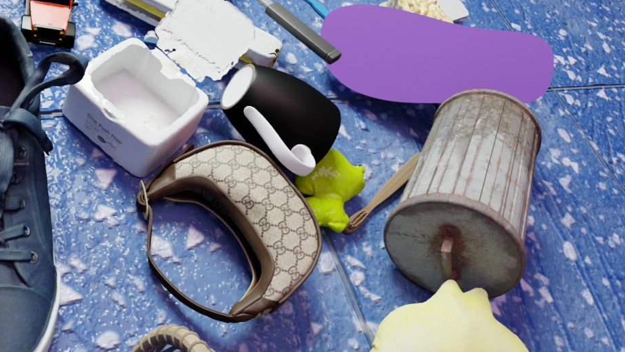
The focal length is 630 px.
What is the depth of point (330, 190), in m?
0.616
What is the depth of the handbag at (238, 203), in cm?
54.9
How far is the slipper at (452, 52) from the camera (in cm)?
76.0
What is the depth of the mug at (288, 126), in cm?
60.2
